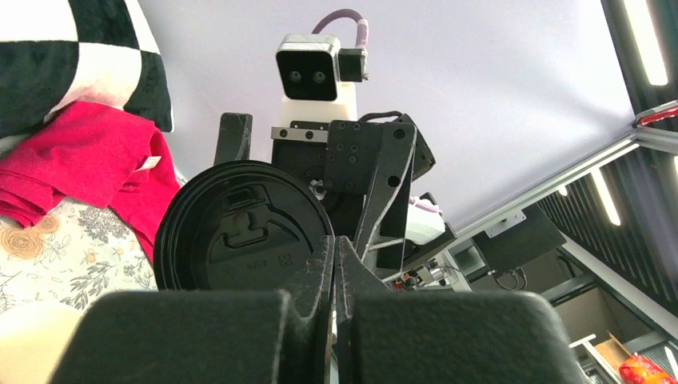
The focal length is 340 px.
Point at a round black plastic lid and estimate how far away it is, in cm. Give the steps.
Location: (245, 223)
Edge pixels: (160, 225), (330, 225)
Size in the image = 330 - 160 = 170 px
Actual size: about 8.2 cm
Distance from the camera = focal length * actual size / size in the image = 340 * 8.2 / 170 = 16.4 cm
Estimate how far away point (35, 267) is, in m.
0.393
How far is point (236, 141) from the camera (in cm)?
24.0
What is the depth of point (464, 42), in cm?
74.2
